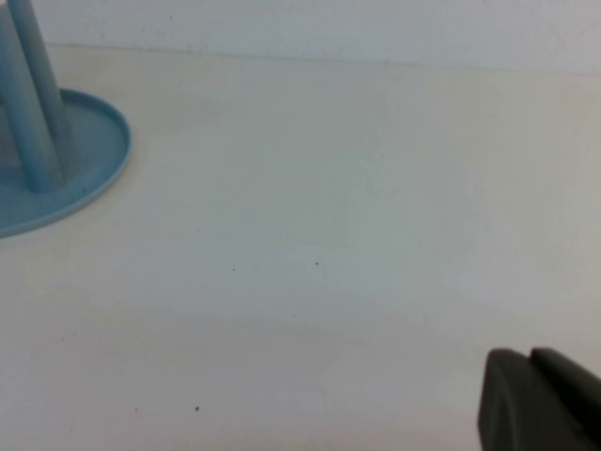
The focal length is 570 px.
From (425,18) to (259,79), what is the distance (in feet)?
0.570

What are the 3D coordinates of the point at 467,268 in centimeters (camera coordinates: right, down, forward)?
(10.6, 1.9, 36.0)

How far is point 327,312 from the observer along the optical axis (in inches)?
12.88

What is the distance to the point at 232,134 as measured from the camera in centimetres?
46.1

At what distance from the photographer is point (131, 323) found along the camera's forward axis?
0.314 metres

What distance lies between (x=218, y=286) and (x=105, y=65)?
0.307 m

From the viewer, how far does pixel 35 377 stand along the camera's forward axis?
11.28 inches

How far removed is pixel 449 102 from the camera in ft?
1.699

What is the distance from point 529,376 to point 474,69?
52.6 cm

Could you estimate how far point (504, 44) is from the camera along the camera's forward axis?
565 millimetres

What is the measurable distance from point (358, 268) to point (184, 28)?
1.142 feet

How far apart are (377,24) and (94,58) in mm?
275

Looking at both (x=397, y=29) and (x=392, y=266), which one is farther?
(x=397, y=29)

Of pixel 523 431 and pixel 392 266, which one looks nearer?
pixel 523 431

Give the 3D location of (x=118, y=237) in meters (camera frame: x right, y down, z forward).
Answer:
(-0.115, 0.000, 0.366)

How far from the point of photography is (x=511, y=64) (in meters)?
0.576

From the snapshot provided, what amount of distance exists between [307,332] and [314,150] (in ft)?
0.595

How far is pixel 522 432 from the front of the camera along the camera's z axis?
8.6cm

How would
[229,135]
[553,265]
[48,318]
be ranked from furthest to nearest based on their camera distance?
[229,135]
[553,265]
[48,318]

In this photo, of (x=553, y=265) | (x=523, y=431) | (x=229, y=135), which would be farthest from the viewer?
(x=229, y=135)

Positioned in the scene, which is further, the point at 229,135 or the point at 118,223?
the point at 229,135

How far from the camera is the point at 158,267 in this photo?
0.348 m

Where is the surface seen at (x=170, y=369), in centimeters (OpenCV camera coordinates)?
(-6.6, 6.8, 29.3)
